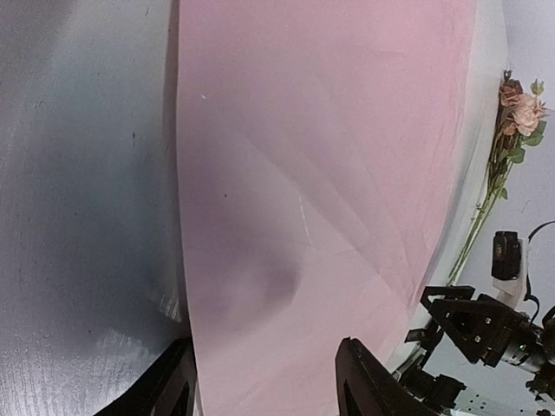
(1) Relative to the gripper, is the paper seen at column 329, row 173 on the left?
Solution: No.
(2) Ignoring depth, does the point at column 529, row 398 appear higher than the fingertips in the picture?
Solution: No.
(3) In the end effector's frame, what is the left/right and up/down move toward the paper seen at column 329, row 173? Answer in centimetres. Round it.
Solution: 2 cm right, 5 cm up.
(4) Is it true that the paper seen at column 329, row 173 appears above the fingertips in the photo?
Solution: Yes.
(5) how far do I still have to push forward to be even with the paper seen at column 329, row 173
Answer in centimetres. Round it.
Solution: 5 cm.
